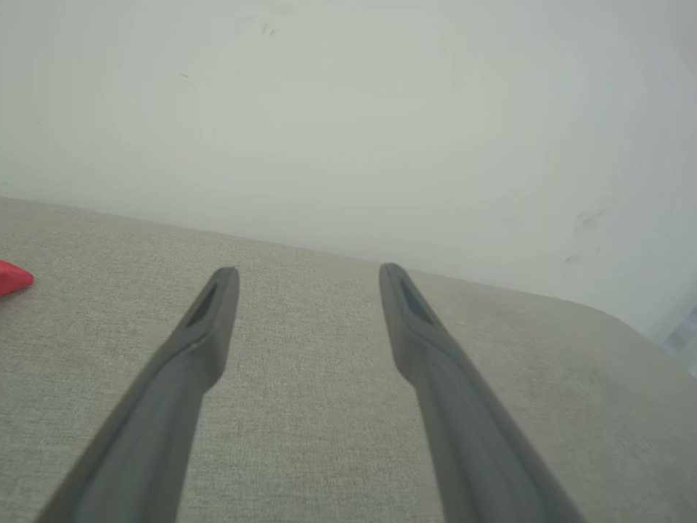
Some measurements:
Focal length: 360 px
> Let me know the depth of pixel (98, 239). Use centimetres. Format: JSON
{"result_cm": 35.3}
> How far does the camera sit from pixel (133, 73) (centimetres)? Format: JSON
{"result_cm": 48.3}
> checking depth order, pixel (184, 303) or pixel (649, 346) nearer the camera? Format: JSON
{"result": "pixel (184, 303)"}
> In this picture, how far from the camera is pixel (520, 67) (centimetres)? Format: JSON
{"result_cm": 59.6}
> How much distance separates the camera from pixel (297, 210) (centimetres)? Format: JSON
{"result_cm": 63.7}
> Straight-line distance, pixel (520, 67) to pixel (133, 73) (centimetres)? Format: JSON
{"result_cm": 61.7}
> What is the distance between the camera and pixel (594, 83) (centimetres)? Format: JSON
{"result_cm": 63.7}
